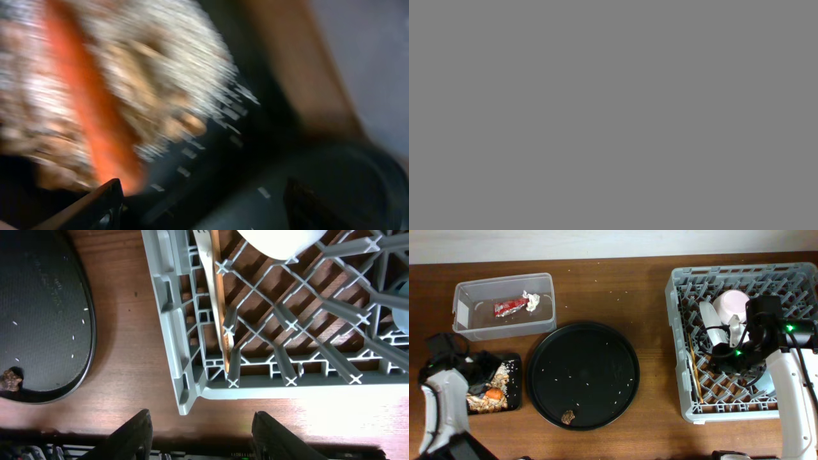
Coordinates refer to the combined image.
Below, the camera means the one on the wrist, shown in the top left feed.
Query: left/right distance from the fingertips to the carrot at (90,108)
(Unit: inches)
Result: Left: 3.0 in.
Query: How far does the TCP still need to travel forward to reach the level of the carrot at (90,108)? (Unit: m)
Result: 0.056 m.
